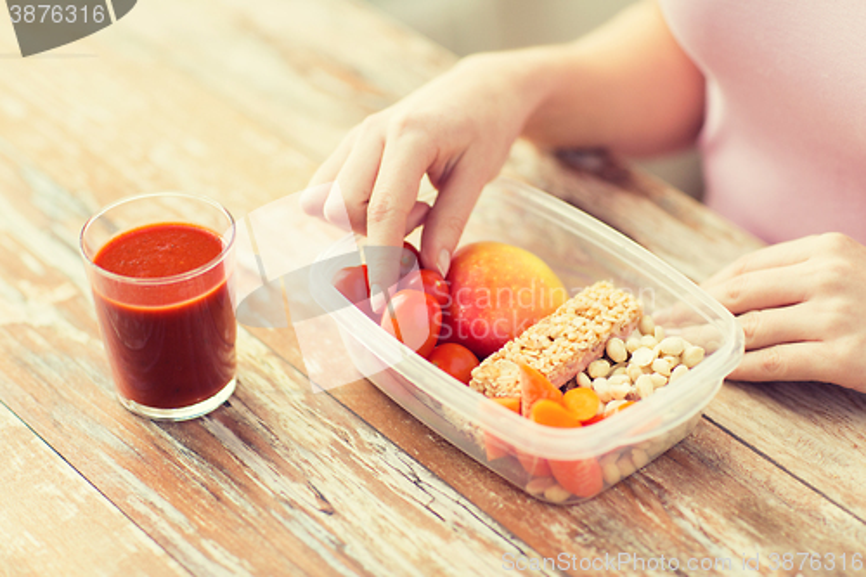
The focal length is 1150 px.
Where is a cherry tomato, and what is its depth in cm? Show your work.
Position in the image: (413, 321)
Endpoints: (394, 295), (433, 347)
Apparent size = √((433 - 394)² + (347 - 295)²) = 65 px
Physical size ≈ 3.0 cm
Distance = focal length × physical size / apparent size = 1150 × 3.0 / 65 = 53.1 cm
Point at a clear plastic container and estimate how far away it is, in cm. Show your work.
Position in the image: (517, 432)
Endpoints: (340, 331), (731, 369)
Apparent size = √((731 - 340)² + (369 - 331)²) = 393 px
Physical size ≈ 17.8 cm
Distance = focal length × physical size / apparent size = 1150 × 17.8 / 393 = 52.1 cm
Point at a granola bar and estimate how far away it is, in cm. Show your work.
Position in the image: (560, 340)
Endpoints: (473, 388), (634, 298)
Apparent size = √((634 - 473)² + (388 - 298)²) = 184 px
Physical size ≈ 8.6 cm
Distance = focal length × physical size / apparent size = 1150 × 8.6 / 184 = 53.8 cm
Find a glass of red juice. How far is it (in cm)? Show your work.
Position in the image: (165, 302)
Endpoints: (151, 194), (180, 420)
Apparent size = √((180 - 151)² + (420 - 194)²) = 228 px
Physical size ≈ 10.3 cm
Distance = focal length × physical size / apparent size = 1150 × 10.3 / 228 = 52.0 cm
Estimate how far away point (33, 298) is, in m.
0.599
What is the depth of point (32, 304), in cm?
59.7
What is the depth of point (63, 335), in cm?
58.1
